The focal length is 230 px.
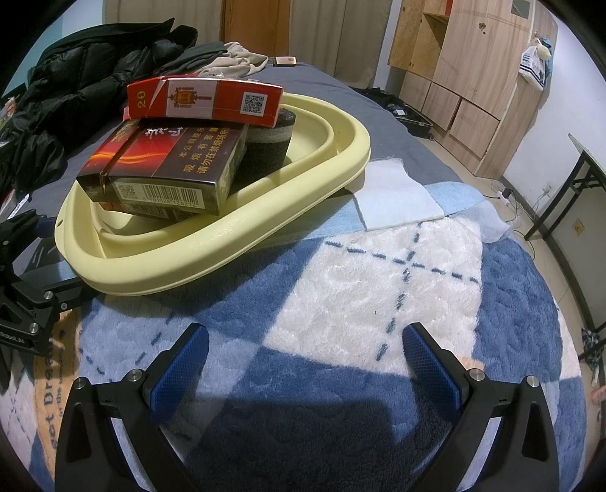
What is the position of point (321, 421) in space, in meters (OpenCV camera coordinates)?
(0.009, 0.077, 0.093)

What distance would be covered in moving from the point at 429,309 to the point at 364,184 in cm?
11.4

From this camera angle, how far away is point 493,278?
0.134 m

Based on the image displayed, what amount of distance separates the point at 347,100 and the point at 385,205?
0.287 metres

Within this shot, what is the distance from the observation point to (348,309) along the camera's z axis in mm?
125

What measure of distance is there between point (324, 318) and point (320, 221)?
0.068 meters

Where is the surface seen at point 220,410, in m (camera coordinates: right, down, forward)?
(-0.039, 0.073, 0.092)

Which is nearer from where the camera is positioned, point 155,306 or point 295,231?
point 155,306

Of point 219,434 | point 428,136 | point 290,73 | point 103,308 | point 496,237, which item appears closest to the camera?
point 219,434

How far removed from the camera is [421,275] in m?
0.136

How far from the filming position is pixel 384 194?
180 mm

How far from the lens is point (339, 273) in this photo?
13.7cm

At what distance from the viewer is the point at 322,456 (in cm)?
8.1

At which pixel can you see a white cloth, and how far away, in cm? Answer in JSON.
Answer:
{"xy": [394, 197], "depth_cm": 17.8}

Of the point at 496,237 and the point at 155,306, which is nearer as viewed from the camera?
the point at 155,306

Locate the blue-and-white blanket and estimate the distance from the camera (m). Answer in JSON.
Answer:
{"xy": [360, 273], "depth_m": 0.137}

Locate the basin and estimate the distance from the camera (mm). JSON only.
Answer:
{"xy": [235, 242], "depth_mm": 102}

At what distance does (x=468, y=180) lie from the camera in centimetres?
121.7

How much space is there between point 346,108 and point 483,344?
35.6cm

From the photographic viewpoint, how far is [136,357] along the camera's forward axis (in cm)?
9.9

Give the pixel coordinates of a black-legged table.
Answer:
(568, 189)
